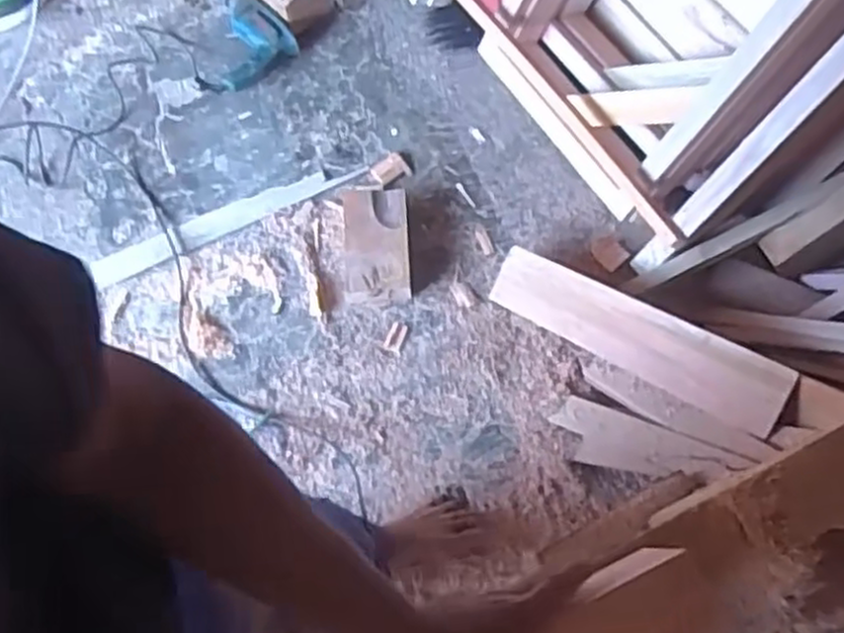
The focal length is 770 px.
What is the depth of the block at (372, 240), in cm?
145.3
